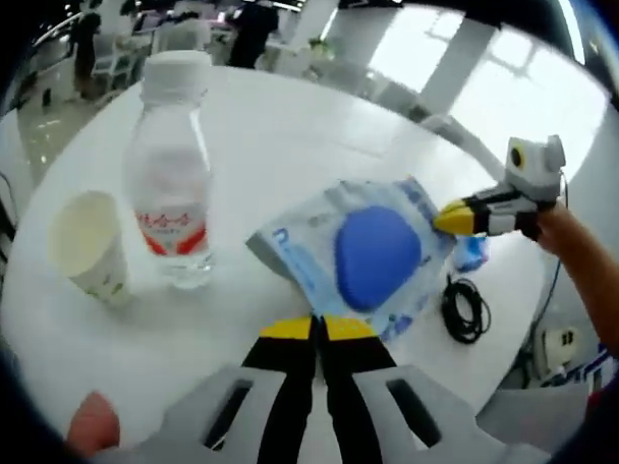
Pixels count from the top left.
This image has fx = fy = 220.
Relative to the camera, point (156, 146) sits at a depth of 7.2 centimetres.
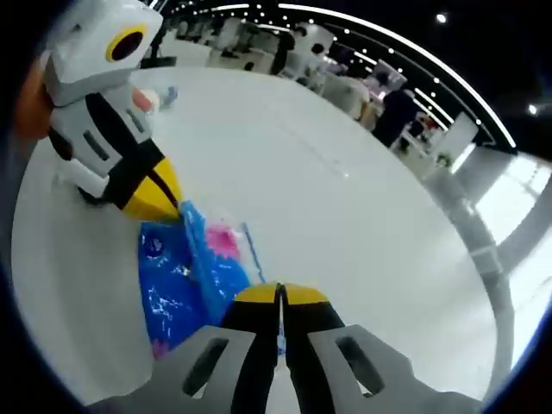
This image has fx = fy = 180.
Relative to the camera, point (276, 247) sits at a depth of 18.4 centimetres.
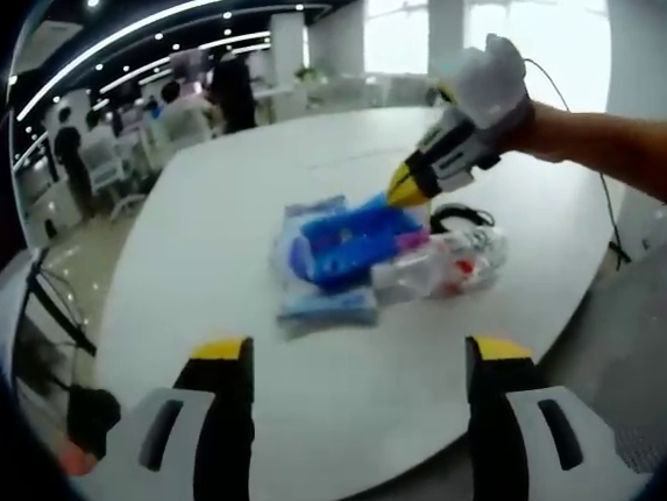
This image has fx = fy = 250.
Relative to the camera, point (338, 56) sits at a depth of 428.0 centimetres.
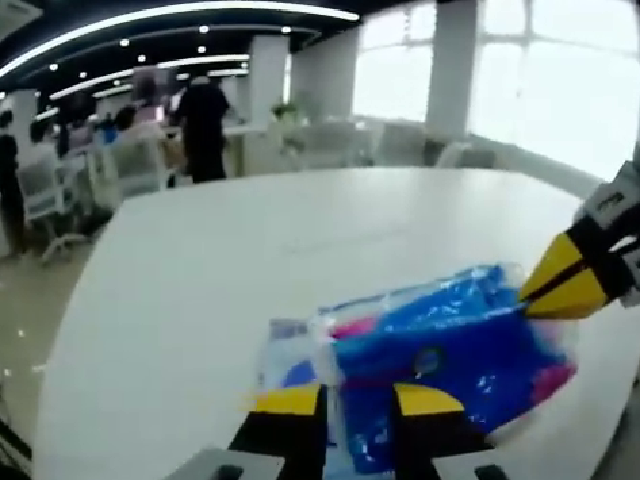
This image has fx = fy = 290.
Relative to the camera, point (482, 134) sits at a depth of 246.3 centimetres.
